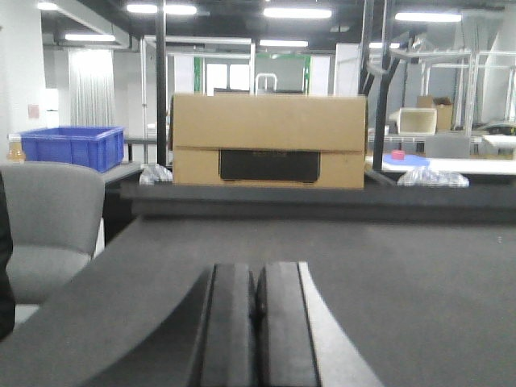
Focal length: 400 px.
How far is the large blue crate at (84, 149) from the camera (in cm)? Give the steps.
True size: about 34.2 cm
Edges: (23, 149), (122, 149)
Size in the image = 122 - 23 = 99 px
Depth = focal length * true size / size in the image = 400 * 34.2 / 99 = 138.2 cm
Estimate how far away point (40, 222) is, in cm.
112.3
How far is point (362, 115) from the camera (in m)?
0.917
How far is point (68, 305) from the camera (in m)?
0.521
